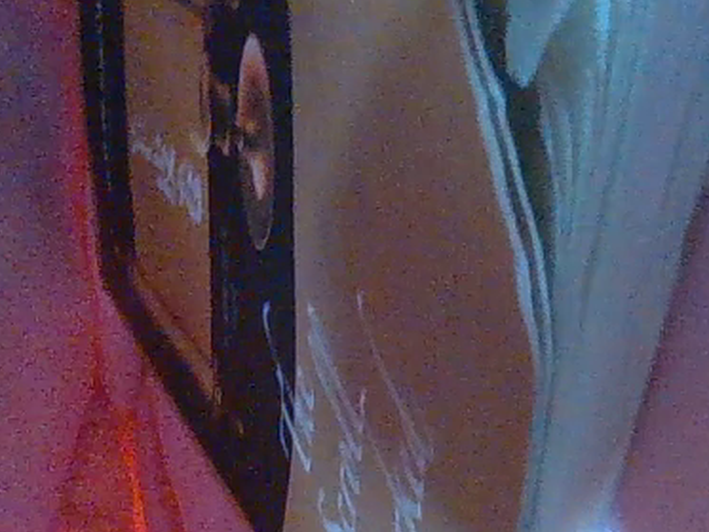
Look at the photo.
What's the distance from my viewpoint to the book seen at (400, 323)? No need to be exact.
Around 4 in
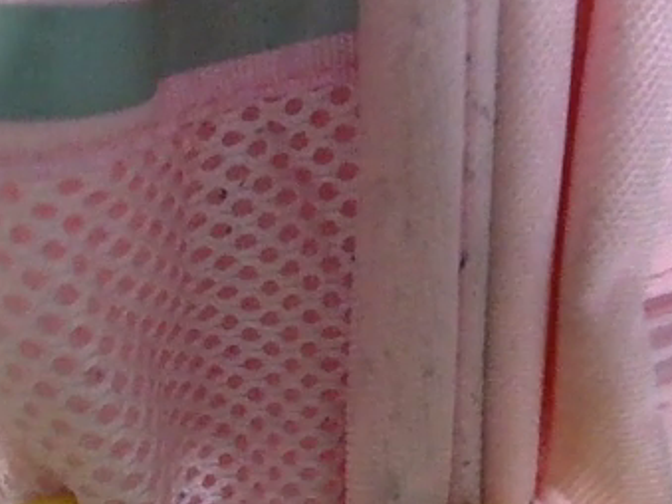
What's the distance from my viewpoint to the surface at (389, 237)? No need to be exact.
Around 3 in
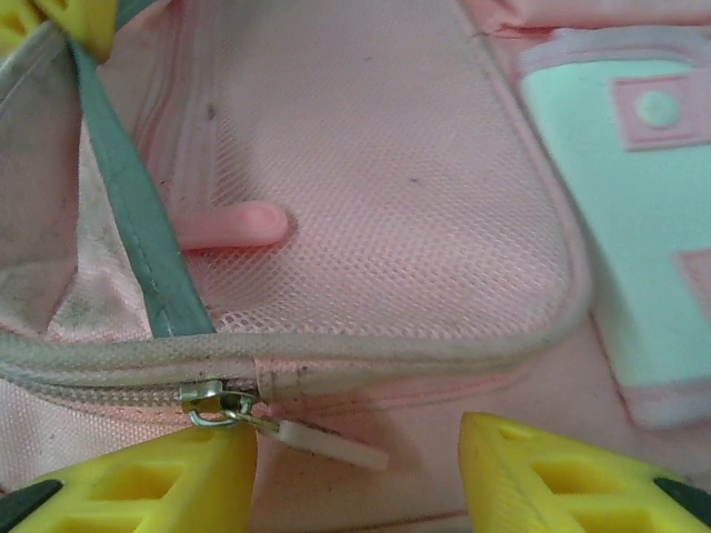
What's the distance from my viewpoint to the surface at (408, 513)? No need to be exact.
Around 4 in
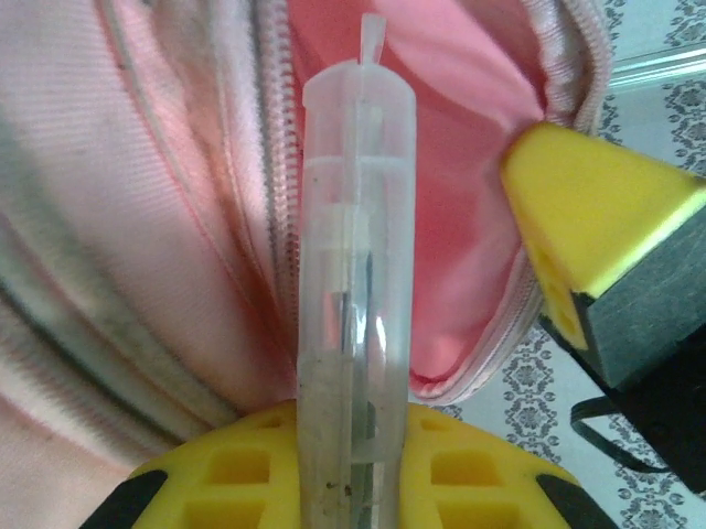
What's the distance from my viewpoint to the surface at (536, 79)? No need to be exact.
Around 4 in
